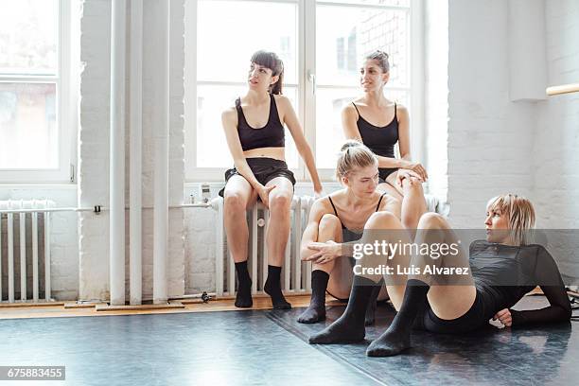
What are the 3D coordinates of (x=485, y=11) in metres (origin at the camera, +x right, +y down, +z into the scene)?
(1.28, -1.18, 5.12)

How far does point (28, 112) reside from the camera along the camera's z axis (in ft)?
15.6

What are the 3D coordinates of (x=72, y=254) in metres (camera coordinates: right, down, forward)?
(-1.29, 0.37, 4.66)

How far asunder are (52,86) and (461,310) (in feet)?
9.46

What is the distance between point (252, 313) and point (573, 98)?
7.93 feet

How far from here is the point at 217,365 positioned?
9.43ft

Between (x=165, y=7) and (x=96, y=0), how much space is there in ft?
1.29

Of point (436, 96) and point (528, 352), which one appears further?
point (436, 96)

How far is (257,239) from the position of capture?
15.3ft

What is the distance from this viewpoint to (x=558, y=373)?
2744 mm

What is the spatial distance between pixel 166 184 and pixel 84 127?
1.86 feet

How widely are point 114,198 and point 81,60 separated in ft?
2.67

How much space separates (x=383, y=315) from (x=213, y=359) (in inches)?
48.9

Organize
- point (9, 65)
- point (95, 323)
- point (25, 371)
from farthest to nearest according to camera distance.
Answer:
1. point (9, 65)
2. point (95, 323)
3. point (25, 371)

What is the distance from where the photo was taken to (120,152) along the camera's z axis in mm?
4332

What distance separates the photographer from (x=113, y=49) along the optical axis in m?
4.33

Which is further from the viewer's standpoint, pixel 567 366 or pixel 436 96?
pixel 436 96

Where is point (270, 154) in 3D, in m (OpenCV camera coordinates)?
(-0.11, -0.22, 4.61)

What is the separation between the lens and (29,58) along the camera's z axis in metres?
4.76

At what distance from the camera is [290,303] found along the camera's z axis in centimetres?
441

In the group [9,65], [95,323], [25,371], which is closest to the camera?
[25,371]

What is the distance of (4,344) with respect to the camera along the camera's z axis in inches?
128

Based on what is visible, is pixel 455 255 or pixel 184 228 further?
pixel 184 228
